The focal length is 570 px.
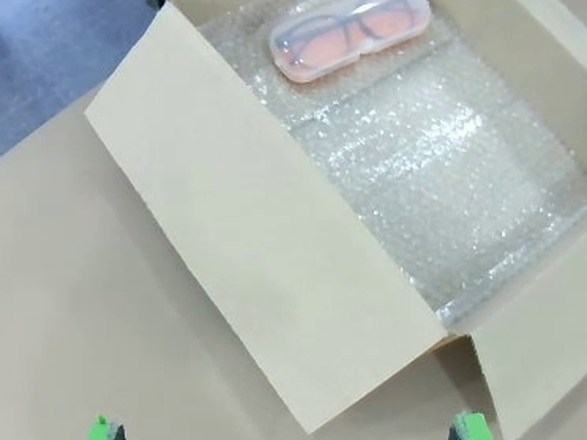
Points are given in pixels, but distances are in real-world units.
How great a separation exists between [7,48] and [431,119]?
1.559m

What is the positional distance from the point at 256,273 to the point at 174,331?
9.4cm

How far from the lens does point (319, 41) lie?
52.3cm

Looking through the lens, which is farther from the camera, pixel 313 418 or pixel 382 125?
pixel 382 125

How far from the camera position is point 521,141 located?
51.8 cm

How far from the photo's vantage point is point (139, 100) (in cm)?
45.8

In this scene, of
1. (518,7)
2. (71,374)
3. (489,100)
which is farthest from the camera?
(489,100)

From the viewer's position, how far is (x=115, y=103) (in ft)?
1.543

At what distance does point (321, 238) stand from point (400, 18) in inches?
10.73

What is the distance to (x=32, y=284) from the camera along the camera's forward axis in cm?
45.8

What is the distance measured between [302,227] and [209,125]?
109mm

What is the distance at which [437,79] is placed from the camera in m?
0.538

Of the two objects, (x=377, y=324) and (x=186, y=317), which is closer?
(x=377, y=324)

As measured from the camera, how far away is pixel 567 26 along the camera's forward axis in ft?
1.655

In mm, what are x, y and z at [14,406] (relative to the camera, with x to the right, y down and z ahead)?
(-233, 152, 420)

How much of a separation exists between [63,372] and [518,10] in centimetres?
50.9

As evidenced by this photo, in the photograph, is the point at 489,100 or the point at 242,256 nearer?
the point at 242,256

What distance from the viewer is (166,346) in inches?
17.50

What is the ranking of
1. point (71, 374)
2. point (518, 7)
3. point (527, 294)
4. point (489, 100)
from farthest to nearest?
point (489, 100), point (518, 7), point (71, 374), point (527, 294)

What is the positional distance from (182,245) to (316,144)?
0.153 meters

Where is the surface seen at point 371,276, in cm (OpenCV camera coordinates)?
(5.2, 3.7, 37.5)

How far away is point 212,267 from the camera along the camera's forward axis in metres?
0.426

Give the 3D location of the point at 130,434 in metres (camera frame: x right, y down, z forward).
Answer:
(-0.129, 0.169, 0.418)
